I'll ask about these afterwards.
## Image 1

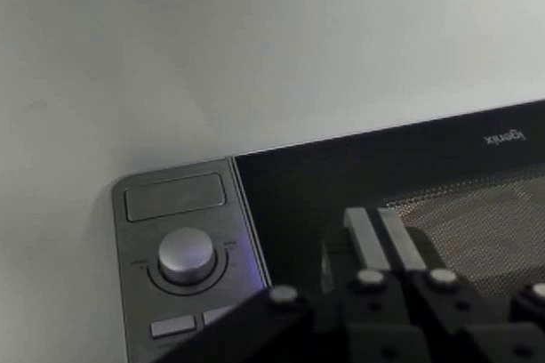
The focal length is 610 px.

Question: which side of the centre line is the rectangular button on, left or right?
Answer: Left

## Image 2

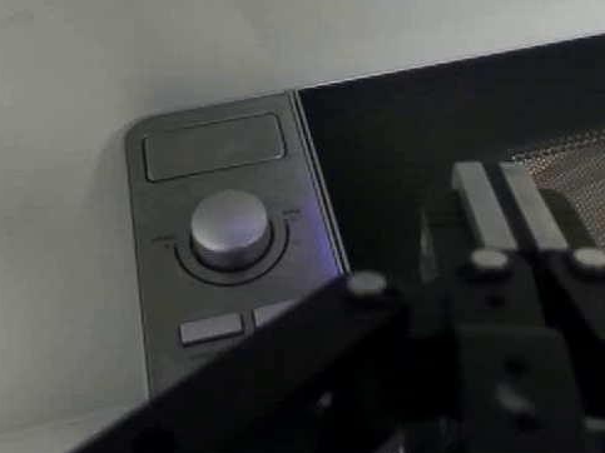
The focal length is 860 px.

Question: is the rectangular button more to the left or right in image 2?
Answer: Left

